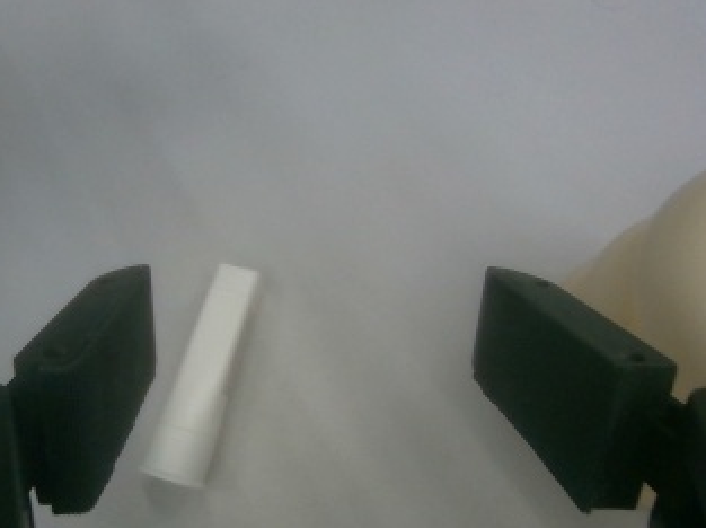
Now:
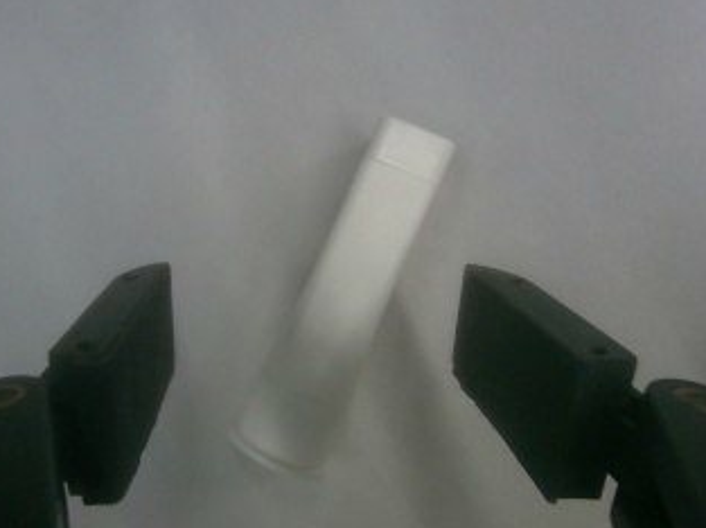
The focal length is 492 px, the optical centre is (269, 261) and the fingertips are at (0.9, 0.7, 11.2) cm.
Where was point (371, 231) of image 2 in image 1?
[215, 328]
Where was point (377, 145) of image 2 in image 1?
[215, 280]
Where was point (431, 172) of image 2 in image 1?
[248, 289]
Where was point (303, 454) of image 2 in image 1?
[203, 476]
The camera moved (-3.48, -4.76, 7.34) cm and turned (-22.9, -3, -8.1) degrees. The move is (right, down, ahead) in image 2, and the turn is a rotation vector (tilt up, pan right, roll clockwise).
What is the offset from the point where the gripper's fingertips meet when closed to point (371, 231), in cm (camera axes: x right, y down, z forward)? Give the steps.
In image 1: (215, 328)
Lens distortion: small
Without the rotation = (215, 328) rotated by (22.9, 3, 8.1) degrees = (245, 122)
Disparity in x = 245 - 371 = -126 px
Pixels from centre = 245 - 269 = -24 px
Depth = (focal length * move right - pixels from centre * move ahead) / disparity = (492 * (-3.48) - (-24) * 7.34) / (-126) = (-1712.16 - (-176.16)) / (-126) = -1536 / (-126) = 12.2 cm
Right of the camera = (x - centre x) * depth / focal length = (371 - 269) * 12.2 / 492 = 2.5 cm
Down from the camera = (y - centre y) * depth / focal length = (231 - 261) * 12.2 / 492 = -0.7 cm
Offset = (right, down, depth) - fingertips = (2.5, -0.7, 12.2) - (0.9, 0.7, 11.2) = (1.6, -1.4, 1.0) cm
Would closing now pinch that exact spot? maybe
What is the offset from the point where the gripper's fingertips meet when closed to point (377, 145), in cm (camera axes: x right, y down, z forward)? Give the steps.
In image 1: (215, 280)
Lens distortion: small
Without the rotation = (215, 280) rotated by (22.9, 3, 8.1) degrees = (251, 69)
Disparity in x = 251 - 377 = -126 px
Pixels from centre = 251 - 269 = -18 px
Depth = (focal length * move right - pixels from centre * move ahead) / disparity = (492 * (-3.48) - (-18) * 7.34) / (-126) = (-1712.16 - (-132.12)) / (-126) = -1580.04 / (-126) = 12.5 cm
Right of the camera = (x - centre x) * depth / focal length = (377 - 269) * 12.5 / 492 = 2.7 cm
Down from the camera = (y - centre y) * depth / focal length = (145 - 261) * 12.5 / 492 = -2.9 cm
Offset = (right, down, depth) - fingertips = (2.7, -2.9, 12.5) - (0.9, 0.7, 11.2) = (1.8, -3.6, 1.3) cm
Would closing now pinch that exact spot? no
